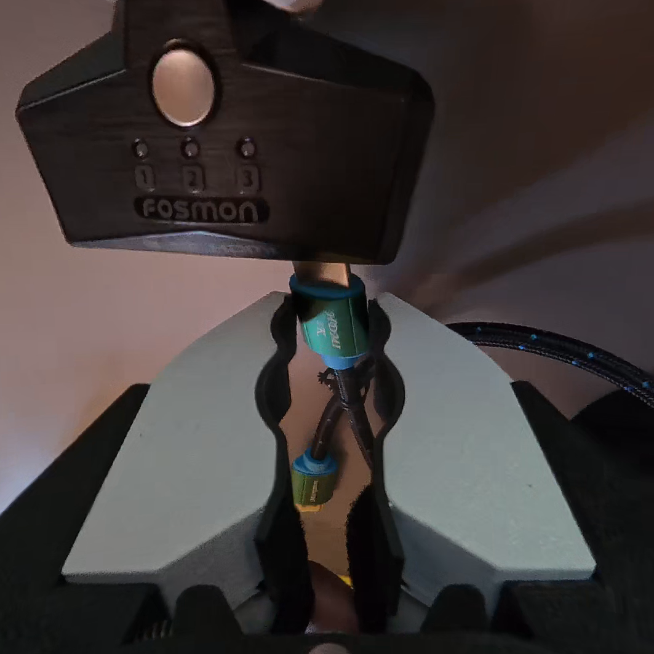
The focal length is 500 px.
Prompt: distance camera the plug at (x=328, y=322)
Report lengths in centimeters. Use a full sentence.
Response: Relative to the camera, the plug at (x=328, y=322) sits at a depth of 12.9 centimeters.

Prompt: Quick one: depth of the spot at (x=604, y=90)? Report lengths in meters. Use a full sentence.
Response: The depth of the spot at (x=604, y=90) is 0.112 meters.

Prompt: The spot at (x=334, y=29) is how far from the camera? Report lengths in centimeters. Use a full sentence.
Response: Seen from the camera, the spot at (x=334, y=29) lies at a depth of 12.1 centimeters.

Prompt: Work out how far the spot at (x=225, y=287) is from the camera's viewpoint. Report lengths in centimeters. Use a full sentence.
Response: The spot at (x=225, y=287) has a depth from the camera of 17.6 centimeters.

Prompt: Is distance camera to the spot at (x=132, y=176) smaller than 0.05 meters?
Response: Nope

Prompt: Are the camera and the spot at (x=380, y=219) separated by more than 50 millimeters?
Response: Yep

